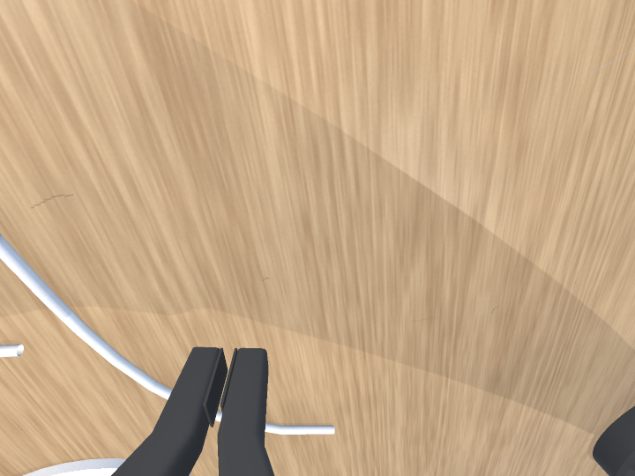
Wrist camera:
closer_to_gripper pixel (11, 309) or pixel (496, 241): Pixel (11, 309)
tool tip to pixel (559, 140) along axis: 5.3 centimetres
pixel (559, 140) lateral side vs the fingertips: Right
